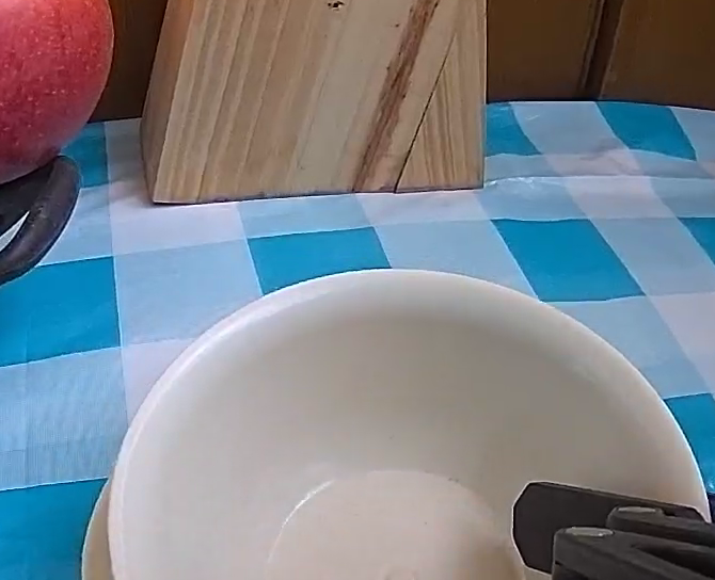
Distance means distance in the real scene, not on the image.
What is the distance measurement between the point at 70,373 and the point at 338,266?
0.117 metres

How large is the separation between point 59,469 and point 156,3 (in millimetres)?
237

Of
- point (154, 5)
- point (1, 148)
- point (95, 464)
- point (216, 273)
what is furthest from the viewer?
point (154, 5)

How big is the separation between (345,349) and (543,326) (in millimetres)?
43

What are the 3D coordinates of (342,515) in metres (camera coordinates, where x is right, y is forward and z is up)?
(-0.003, 0.171, -0.050)

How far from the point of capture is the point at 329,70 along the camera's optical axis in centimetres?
32.8

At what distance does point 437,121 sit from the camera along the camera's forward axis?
1.169ft

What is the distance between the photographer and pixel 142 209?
1.138ft

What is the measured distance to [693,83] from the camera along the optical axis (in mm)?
471

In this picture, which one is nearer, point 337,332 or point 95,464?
point 337,332

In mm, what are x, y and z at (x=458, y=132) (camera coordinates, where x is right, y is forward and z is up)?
(47, 364, 74)

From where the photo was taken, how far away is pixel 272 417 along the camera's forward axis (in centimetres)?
16.4

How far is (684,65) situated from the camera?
460 millimetres

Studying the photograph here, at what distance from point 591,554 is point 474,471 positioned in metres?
0.080

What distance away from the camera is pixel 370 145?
1.173 feet

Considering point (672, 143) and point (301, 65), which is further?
point (672, 143)

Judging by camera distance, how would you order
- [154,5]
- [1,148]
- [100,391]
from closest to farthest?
[1,148], [100,391], [154,5]

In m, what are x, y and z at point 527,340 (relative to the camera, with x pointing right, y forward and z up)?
(0.037, 0.169, -0.010)

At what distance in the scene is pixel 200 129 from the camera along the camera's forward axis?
330mm

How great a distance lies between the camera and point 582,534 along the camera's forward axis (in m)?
0.107

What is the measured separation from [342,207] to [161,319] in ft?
0.347

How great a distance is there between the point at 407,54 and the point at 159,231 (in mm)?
131

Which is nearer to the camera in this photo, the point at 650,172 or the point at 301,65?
the point at 301,65
